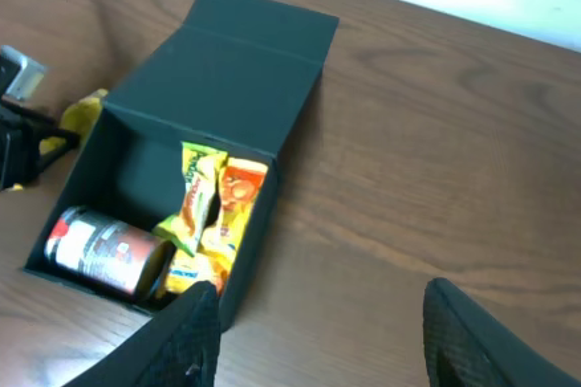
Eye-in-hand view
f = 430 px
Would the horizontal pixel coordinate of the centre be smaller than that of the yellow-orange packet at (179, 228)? no
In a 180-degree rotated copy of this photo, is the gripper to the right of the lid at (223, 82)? no
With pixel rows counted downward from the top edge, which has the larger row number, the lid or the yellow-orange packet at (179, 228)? the yellow-orange packet
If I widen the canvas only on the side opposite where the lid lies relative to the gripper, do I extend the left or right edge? right
